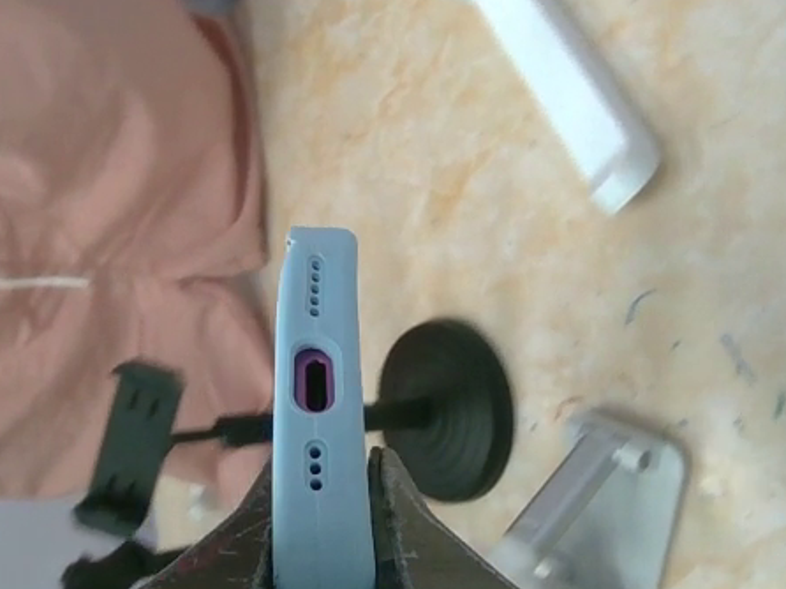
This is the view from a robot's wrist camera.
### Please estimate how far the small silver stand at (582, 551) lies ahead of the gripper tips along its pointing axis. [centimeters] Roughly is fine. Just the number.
9

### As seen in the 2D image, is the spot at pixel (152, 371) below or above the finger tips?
above

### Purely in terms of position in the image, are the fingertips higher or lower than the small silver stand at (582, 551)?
higher

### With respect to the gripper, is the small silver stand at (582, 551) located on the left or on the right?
right

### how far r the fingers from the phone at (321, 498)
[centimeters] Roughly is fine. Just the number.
6

